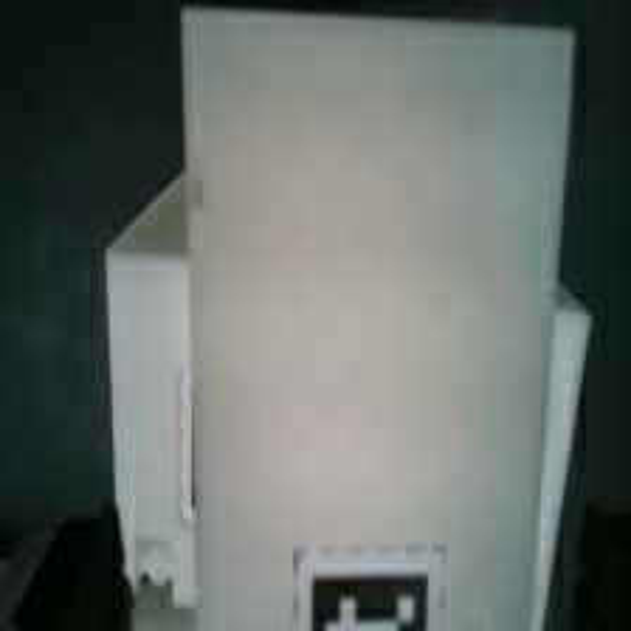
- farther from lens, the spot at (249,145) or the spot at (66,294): the spot at (66,294)
